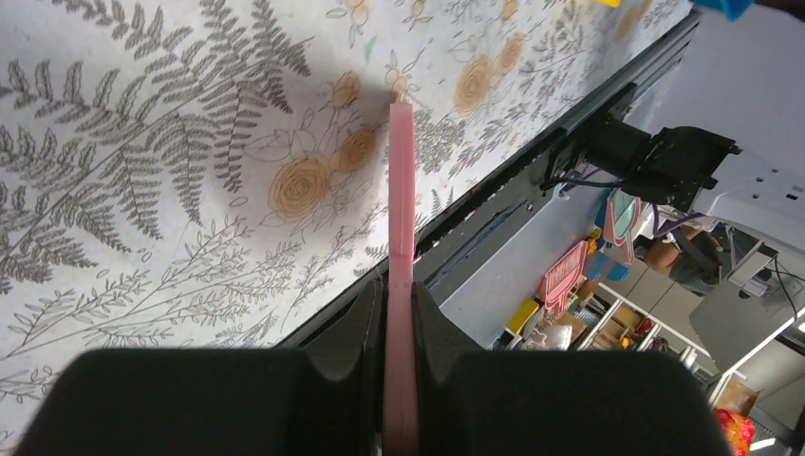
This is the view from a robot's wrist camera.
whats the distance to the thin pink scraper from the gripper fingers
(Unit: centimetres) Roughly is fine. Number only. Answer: 6
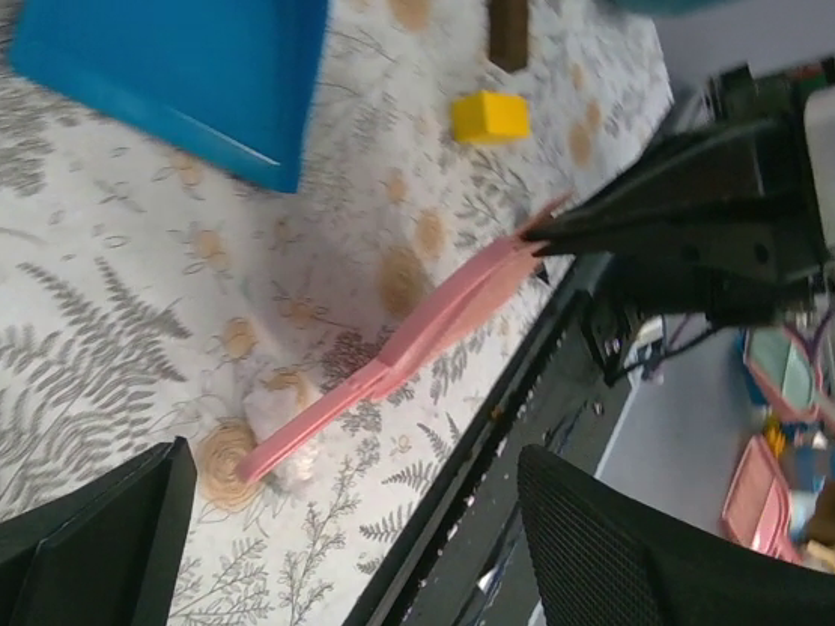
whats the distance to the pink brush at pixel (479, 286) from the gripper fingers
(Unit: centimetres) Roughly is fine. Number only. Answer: 14
